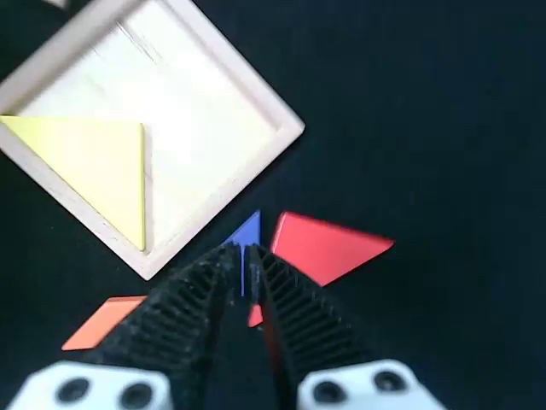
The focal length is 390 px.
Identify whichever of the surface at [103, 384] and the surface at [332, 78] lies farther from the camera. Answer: I'd go with the surface at [332, 78].
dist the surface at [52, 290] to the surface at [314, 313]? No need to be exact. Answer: It's about 170 millimeters.
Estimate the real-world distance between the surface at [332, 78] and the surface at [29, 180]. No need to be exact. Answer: Straight line: 174 millimeters.
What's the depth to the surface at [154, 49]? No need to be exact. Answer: That's 206 millimeters.
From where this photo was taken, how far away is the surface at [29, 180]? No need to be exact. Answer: Looks like 202 millimeters.
